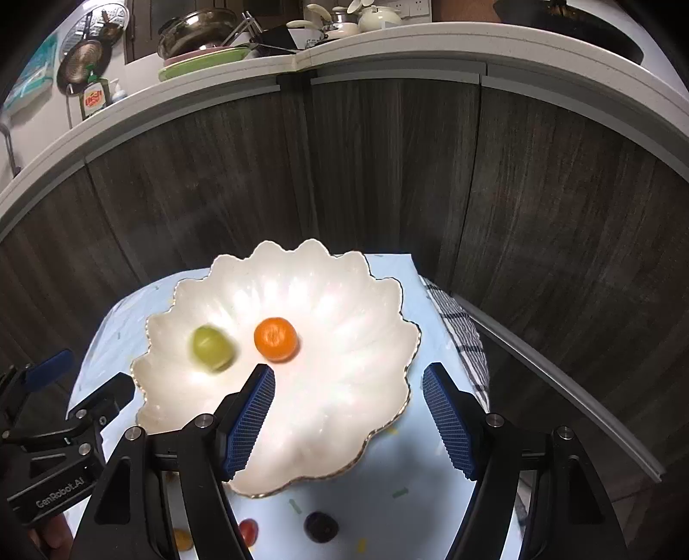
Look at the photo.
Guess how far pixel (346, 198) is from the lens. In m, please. I'd estimate 0.503 m.
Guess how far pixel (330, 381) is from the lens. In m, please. I'd estimate 0.253 m.
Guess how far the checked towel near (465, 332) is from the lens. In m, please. I'd estimate 0.289 m.
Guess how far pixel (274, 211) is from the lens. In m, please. I'd estimate 0.557 m.
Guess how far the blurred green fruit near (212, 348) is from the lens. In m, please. I'd estimate 0.244 m.
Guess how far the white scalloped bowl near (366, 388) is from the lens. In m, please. I'd estimate 0.233 m.
